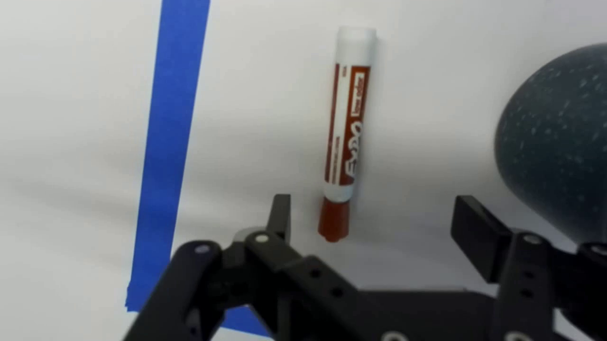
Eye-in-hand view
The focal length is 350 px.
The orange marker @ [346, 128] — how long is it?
11.7 cm

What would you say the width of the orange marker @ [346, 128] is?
1.7 cm

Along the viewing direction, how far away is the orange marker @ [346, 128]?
17.9 cm

